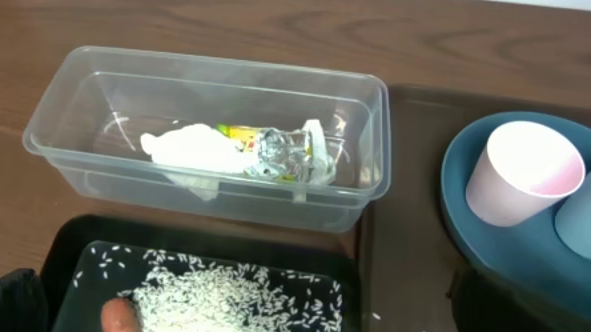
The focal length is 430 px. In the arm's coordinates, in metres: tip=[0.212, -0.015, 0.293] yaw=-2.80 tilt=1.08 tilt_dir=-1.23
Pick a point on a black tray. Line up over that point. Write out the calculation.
Black tray: at (77, 295)
Going straight down, the gripper lands: below the picture
Gap right in the picture ~ -0.149 m
Gap up in the picture ~ 0.083 m
Picture right, in the arm's axes = (cos(yaw), sin(yaw)) = (cos(-2.80), sin(-2.80)) = (-0.942, -0.335)
Picture up, in the arm's axes = (-sin(yaw), cos(yaw)) = (0.335, -0.942)
Move = gap right * picture right + gap up * picture up = -0.149 * (-0.942, -0.335) + 0.083 * (0.335, -0.942) = (0.168, -0.028) m
Target = tip + move = (0.212, -0.015) + (0.168, -0.028) = (0.380, -0.043) m
Distance to move = sqrt(0.168**2 + (-0.028)**2) = 0.170 m
Lined up to begin with (within 0.02 m)? 0.170 >= 0.02, so no
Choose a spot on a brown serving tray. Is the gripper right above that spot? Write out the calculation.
Brown serving tray: at (411, 260)
Going straight down, the gripper lands: below the picture
Gap right in the picture ~ 0.158 m
Gap up in the picture ~ 0.115 m
Picture right, in the arm's axes = (cos(yaw), sin(yaw)) = (cos(-2.80), sin(-2.80)) = (-0.942, -0.335)
Picture up, in the arm's axes = (-sin(yaw), cos(yaw)) = (0.335, -0.942)
Move = gap right * picture right + gap up * picture up = 0.158 * (-0.942, -0.335) + 0.115 * (0.335, -0.942) = (-0.110, -0.161) m
Target = tip + move = (0.212, -0.015) + (-0.110, -0.161) = (0.102, -0.176) m
Distance to move = sqrt((-0.110)**2 + (-0.161)**2) = 0.195 m
Lined up (within 0.02 m)? 0.195 >= 0.02, so no
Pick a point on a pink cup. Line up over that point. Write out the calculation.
Pink cup: at (530, 167)
Going straight down, the gripper lands: below the picture
Gap right in the picture ~ 0.253 m
Gap up in the picture ~ 0.174 m
Picture right, in the arm's axes = (cos(yaw), sin(yaw)) = (cos(-2.80), sin(-2.80)) = (-0.942, -0.335)
Picture up, in the arm's axes = (-sin(yaw), cos(yaw)) = (0.335, -0.942)
Move = gap right * picture right + gap up * picture up = 0.253 * (-0.942, -0.335) + 0.174 * (0.335, -0.942) = (-0.180, -0.249) m
Target = tip + move = (0.212, -0.015) + (-0.180, -0.249) = (0.032, -0.264) m
Distance to move = sqrt((-0.180)**2 + (-0.249)**2) = 0.307 m
Lined up to begin with (within 0.02 m)? 0.307 >= 0.02, so no
